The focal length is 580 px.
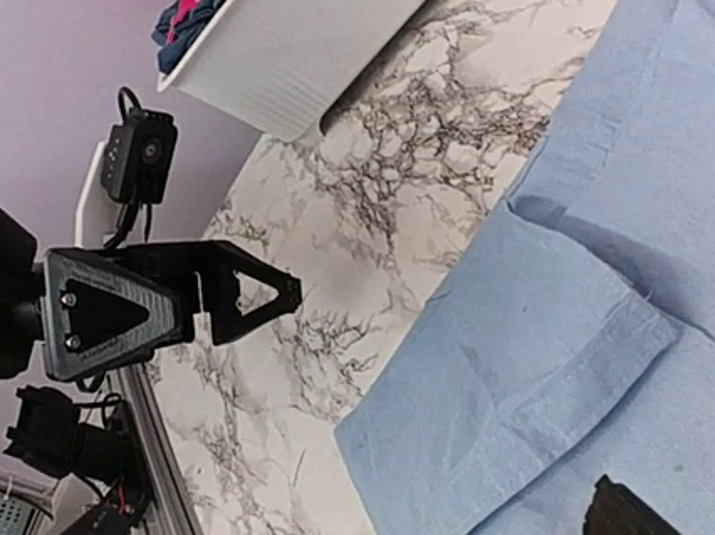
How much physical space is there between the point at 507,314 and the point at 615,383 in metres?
0.08

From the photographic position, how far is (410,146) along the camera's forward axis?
1.510 ft

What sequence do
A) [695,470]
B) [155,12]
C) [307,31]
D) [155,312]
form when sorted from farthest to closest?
1. [155,12]
2. [307,31]
3. [155,312]
4. [695,470]

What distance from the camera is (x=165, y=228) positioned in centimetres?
76.0

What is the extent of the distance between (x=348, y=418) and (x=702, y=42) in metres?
0.31

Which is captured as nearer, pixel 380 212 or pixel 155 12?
pixel 380 212

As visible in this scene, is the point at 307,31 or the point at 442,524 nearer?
the point at 442,524

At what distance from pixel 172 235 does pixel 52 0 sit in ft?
1.18

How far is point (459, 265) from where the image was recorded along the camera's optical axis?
347mm

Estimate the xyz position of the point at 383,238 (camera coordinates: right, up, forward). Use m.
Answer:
(0.020, 0.021, 0.435)

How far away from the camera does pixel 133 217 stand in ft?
1.06

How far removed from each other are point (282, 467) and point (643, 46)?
1.239 ft

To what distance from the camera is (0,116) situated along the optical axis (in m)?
0.62

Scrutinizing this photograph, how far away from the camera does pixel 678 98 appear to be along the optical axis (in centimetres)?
25.2

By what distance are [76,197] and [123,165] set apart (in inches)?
18.75

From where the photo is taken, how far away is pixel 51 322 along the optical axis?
0.838ft

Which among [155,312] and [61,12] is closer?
[155,312]

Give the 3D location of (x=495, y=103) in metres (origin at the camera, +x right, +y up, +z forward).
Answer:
(0.101, 0.119, 0.402)

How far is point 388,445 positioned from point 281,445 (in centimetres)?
11.7

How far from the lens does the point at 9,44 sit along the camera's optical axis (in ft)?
1.98

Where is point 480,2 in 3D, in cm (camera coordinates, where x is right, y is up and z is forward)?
(11.1, 23.5, 47.2)

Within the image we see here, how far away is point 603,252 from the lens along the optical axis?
0.27 m

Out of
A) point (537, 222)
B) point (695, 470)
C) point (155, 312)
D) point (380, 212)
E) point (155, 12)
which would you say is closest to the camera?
point (695, 470)
